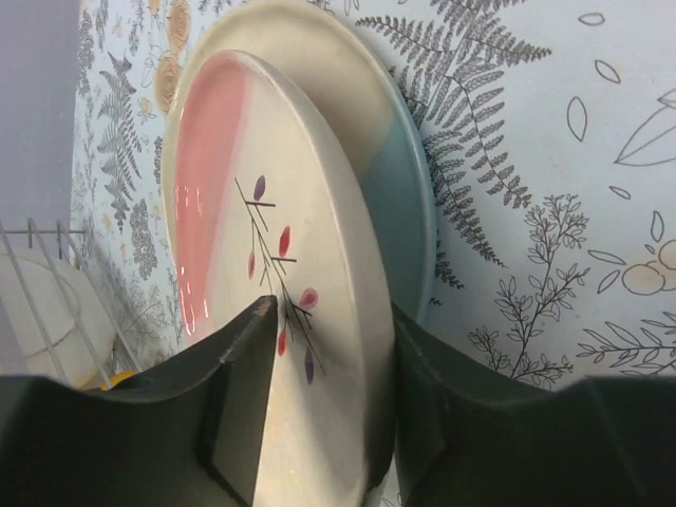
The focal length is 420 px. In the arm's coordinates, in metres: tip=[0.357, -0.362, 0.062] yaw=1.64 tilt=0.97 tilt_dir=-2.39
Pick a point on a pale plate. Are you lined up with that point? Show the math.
Pale plate: at (243, 180)
Going straight down, the gripper lands at: (325, 307)
Offset right in the image ≈ -0.057 m
Offset up in the image ≈ 0.045 m
Image right, in the arm's axes = (cos(yaw), sin(yaw)) = (cos(1.64), sin(1.64)) = (-0.069, 0.998)
Image up, in the arm's axes = (-sin(yaw), cos(yaw)) = (-0.998, -0.069)
Move = offset right × image right + offset up × image up = -0.057 × (-0.069, 0.998) + 0.045 × (-0.998, -0.069) = (-0.041, -0.060) m
Goal = tip + move = (0.357, -0.362) + (-0.041, -0.060) = (0.316, -0.422) m
Length of the move = √((-0.041)² + (-0.060)²) = 0.073 m
Lined up (within 0.02 m)? 0.073 ≥ 0.02, so no
